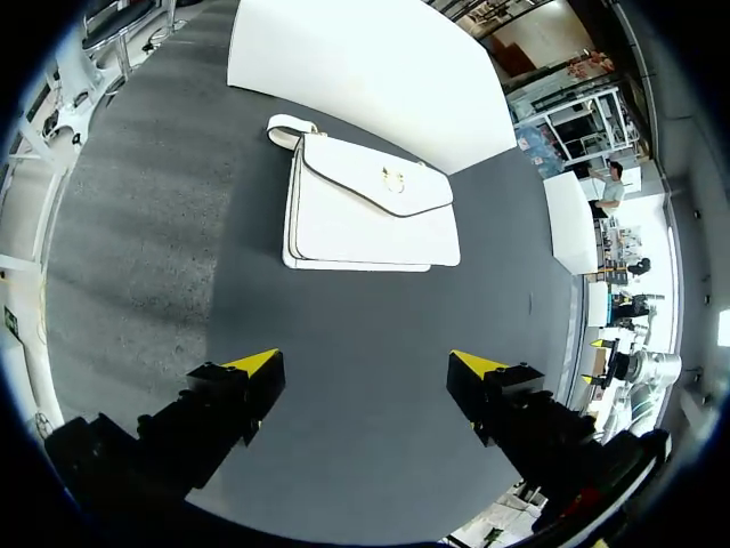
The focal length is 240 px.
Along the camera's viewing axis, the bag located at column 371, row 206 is 22.5 centimeters out.
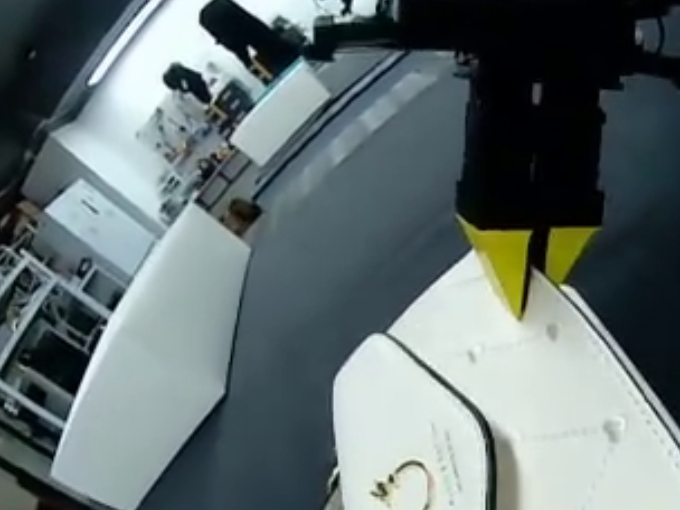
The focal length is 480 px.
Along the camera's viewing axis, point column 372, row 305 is 38.7 centimeters out.
